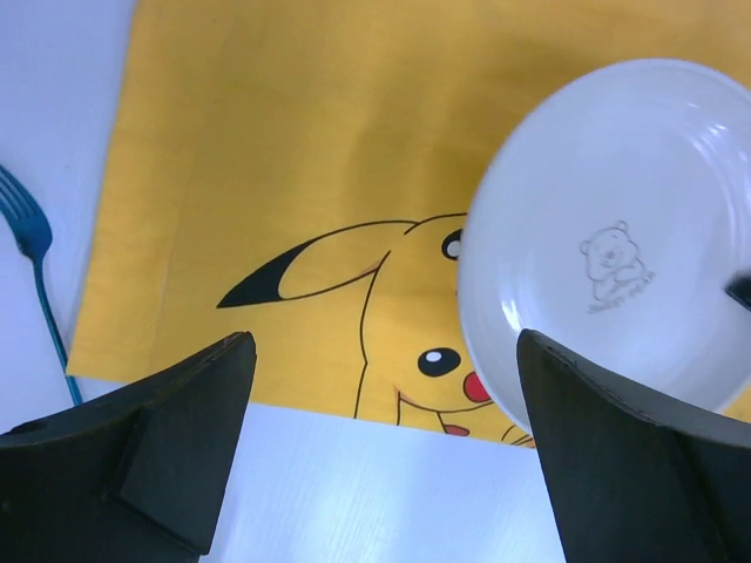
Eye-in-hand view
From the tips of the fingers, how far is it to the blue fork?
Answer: Roughly 22.0 centimeters.
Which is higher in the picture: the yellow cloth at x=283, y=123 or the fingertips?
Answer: The yellow cloth at x=283, y=123.
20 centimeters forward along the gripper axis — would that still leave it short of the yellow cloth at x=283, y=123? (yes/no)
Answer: No.
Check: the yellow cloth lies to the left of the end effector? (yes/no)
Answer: Yes.
